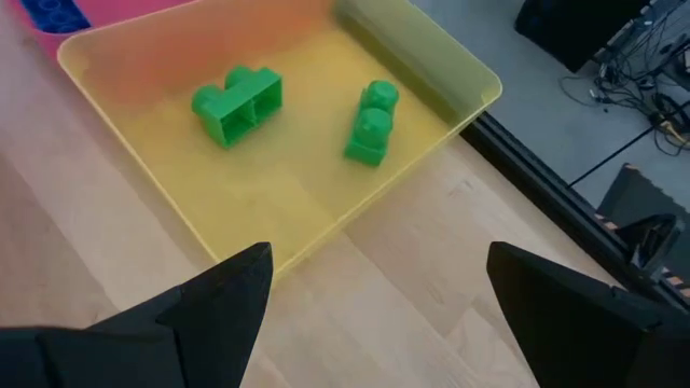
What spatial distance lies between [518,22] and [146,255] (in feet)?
7.655

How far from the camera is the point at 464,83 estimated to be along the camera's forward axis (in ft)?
0.981

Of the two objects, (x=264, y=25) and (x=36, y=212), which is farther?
(x=264, y=25)

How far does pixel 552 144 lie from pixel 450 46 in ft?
5.348

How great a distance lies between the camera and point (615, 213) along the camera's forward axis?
59.98 inches

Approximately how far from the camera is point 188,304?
0.065 meters

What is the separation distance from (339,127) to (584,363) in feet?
0.834

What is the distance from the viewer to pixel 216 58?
0.912 feet

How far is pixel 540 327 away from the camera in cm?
8.2

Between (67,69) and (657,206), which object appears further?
(657,206)

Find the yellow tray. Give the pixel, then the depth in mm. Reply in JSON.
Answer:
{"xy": [128, 43], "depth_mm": 221}

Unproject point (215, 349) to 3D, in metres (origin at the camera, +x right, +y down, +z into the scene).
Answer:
(-0.027, 0.031, 0.071)

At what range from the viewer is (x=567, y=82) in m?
1.919

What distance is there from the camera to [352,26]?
347 millimetres

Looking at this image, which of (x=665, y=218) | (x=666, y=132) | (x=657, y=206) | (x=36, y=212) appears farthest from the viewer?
(x=666, y=132)

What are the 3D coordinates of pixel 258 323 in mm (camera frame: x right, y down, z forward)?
(-24, 34, 93)

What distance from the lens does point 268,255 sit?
101 millimetres

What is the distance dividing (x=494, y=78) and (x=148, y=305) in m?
0.287
